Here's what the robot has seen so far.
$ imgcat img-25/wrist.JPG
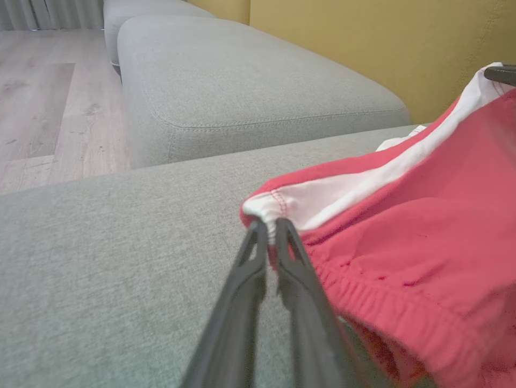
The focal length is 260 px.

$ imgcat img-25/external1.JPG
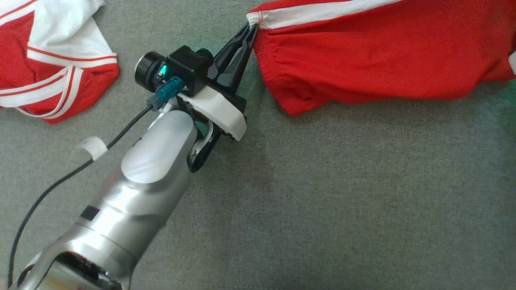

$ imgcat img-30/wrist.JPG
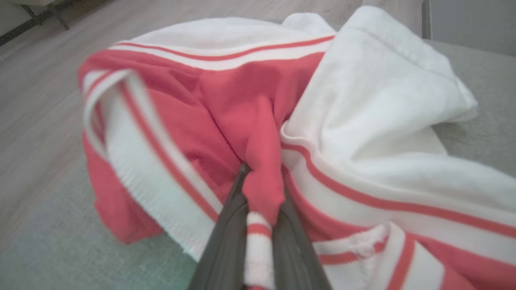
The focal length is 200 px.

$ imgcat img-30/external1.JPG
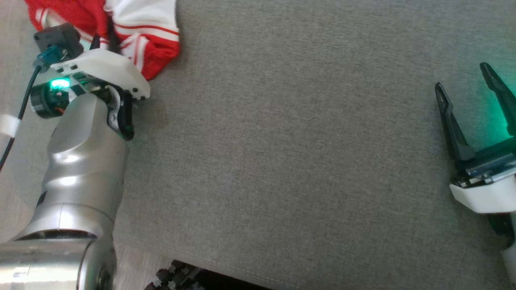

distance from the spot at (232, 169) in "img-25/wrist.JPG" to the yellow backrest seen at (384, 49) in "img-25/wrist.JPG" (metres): 0.656
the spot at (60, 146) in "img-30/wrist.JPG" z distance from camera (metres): 0.570
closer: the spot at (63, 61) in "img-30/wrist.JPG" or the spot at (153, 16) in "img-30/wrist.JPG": spot at (63, 61) in "img-30/wrist.JPG"
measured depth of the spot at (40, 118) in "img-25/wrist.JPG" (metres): 1.090
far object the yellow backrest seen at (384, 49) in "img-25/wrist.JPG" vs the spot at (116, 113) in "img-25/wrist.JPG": spot at (116, 113) in "img-25/wrist.JPG"
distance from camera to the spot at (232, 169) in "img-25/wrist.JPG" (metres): 0.231
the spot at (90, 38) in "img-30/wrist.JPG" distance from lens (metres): 0.892
